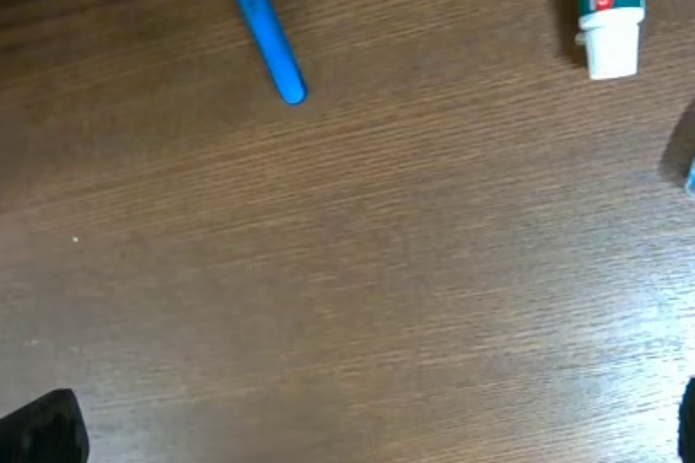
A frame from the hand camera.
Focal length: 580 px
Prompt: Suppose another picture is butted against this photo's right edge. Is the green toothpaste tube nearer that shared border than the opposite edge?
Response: Yes

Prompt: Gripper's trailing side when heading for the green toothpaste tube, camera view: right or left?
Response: Left

